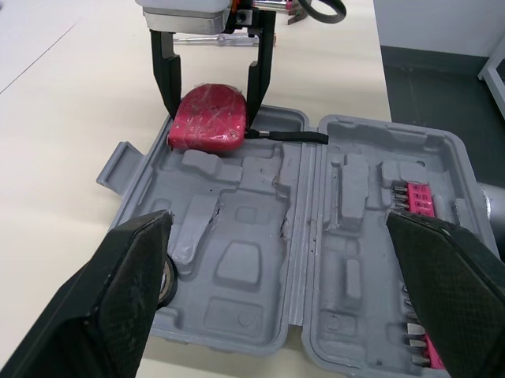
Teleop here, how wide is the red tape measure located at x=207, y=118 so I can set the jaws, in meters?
roughly 0.057 m

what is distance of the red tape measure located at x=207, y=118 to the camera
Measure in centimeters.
roughly 24.0 cm

